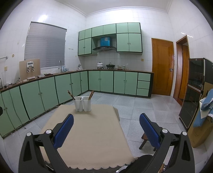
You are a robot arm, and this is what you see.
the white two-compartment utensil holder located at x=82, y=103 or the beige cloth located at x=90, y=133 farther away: white two-compartment utensil holder
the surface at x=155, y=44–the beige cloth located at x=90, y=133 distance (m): 3.1
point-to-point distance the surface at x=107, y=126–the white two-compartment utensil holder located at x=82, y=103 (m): 0.3
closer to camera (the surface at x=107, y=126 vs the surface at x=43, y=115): surface at x=107, y=126
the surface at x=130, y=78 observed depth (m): 2.3
